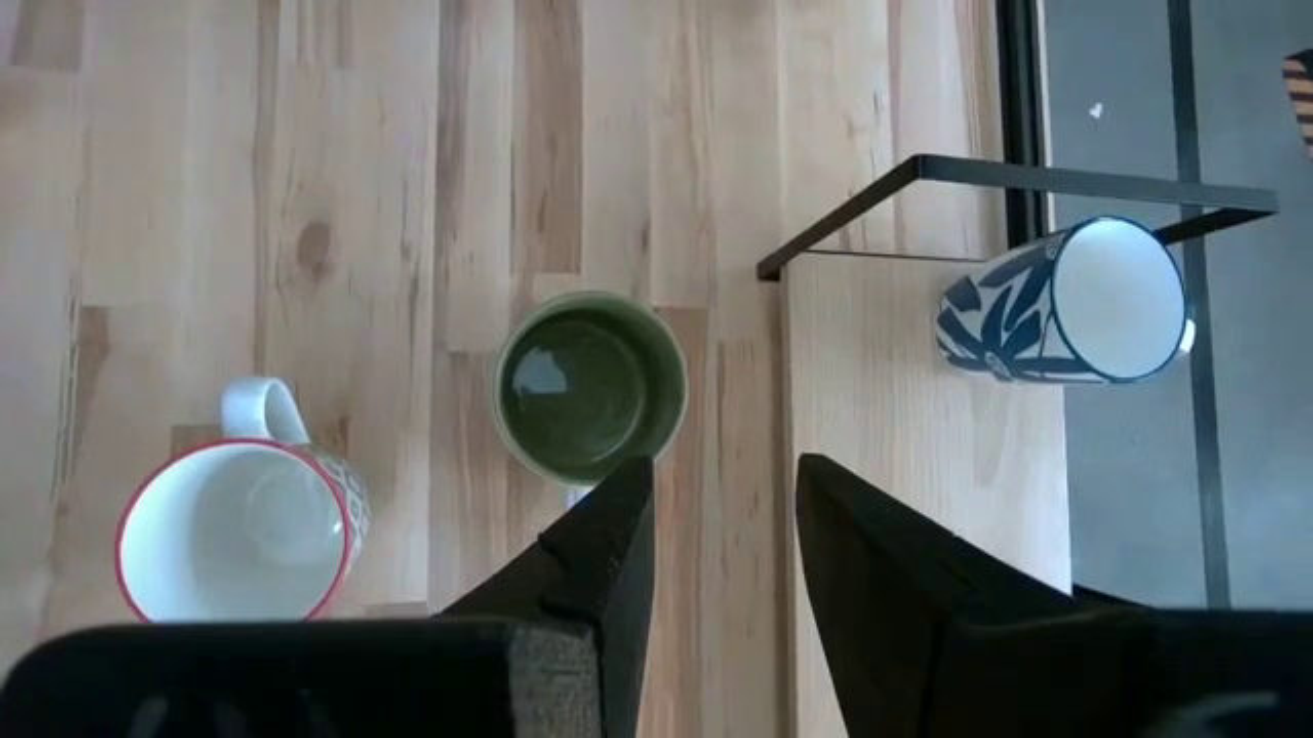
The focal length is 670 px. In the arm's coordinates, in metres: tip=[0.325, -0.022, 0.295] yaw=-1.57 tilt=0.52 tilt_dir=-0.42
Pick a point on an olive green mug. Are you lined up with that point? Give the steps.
Olive green mug: pixel (589, 382)
Going straight down, the gripper lands at: (571, 457)
Offset right in the image ≈ 0.011 m
Offset up in the image ≈ 0.045 m
Image right, in the arm's axes = (cos(yaw), sin(yaw)) = (cos(-1.57), sin(-1.57)) = (0.001, -1.000)
Image up, in the arm's axes = (-sin(yaw), cos(yaw)) = (1.000, 0.001)
Move = offset right · image right + offset up · image up = 0.011 · (0.001, -1.000) + 0.045 · (1.000, 0.001) = (0.045, -0.011) m
Target = tip + move = (0.325, -0.022) + (0.045, -0.011) = (0.370, -0.033) m
Length of the move = √(0.045² + (-0.011)²) = 0.046 m
Lined up (within 0.02 m)? 0.046 ≥ 0.02, so no
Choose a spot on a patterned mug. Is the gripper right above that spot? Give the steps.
Patterned mug: pixel (243, 525)
Going straight down, the gripper lands at: (571, 457)
Offset right in the image ≈ -0.173 m
Offset up in the image ≈ -0.038 m
Image right, in the arm's axes = (cos(yaw), sin(yaw)) = (cos(-1.57), sin(-1.57)) = (0.001, -1.000)
Image up, in the arm's axes = (-sin(yaw), cos(yaw)) = (1.000, 0.001)
Move = offset right · image right + offset up · image up = -0.173 · (0.001, -1.000) + (-0.038) · (1.000, 0.001) = (-0.038, 0.173) m
Target = tip + move = (0.325, -0.022) + (-0.038, 0.173) = (0.287, 0.151) m
Length of the move = √((-0.038)² + 0.173²) = 0.177 m
Lined up (within 0.02 m)? 0.177 ≥ 0.02, so no
